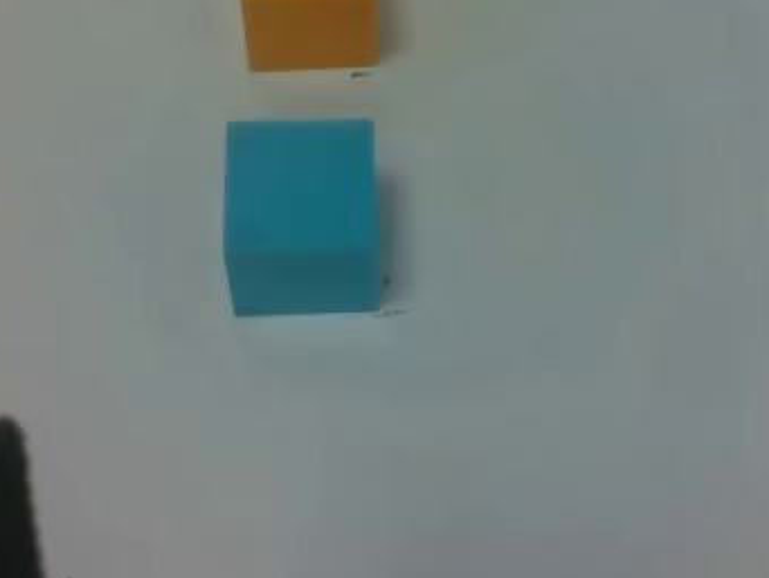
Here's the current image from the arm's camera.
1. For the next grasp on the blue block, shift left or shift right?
Left.
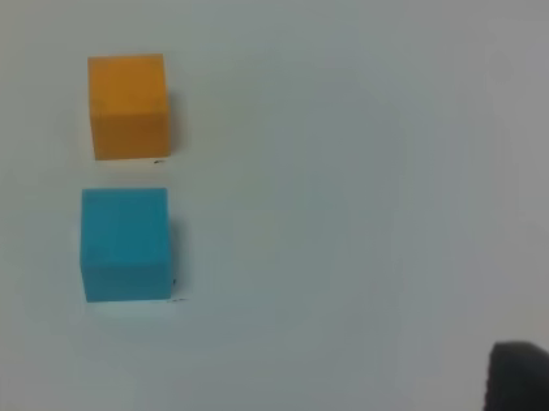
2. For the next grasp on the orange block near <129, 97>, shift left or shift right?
Left.
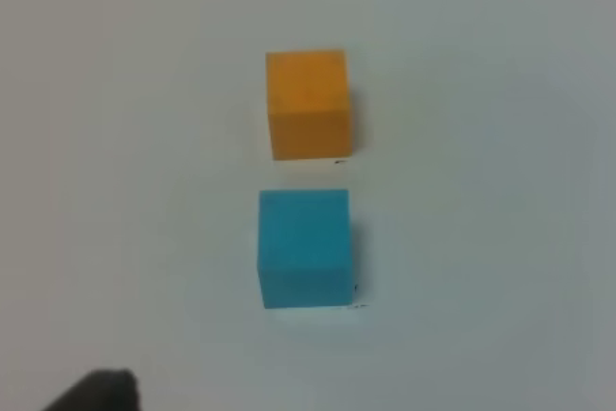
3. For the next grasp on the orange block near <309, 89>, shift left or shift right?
Left.
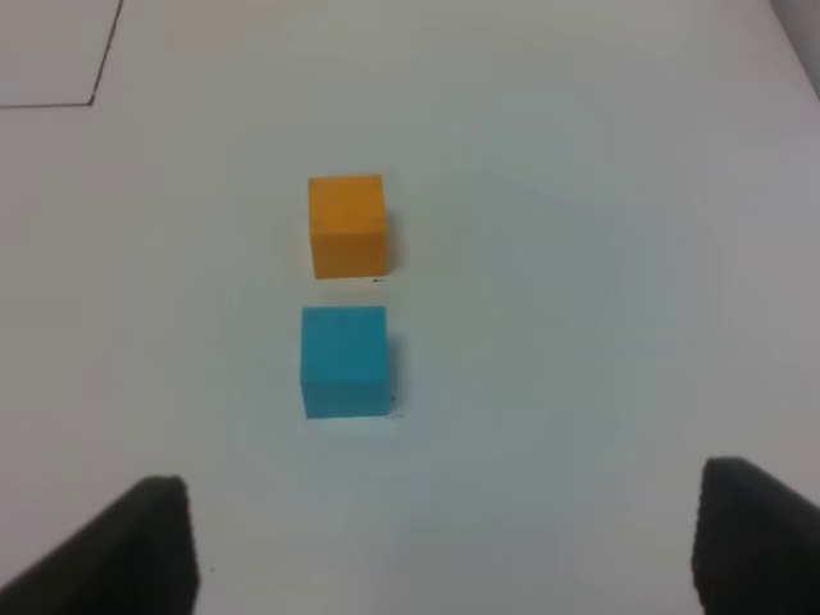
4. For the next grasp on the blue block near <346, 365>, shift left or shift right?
Left.
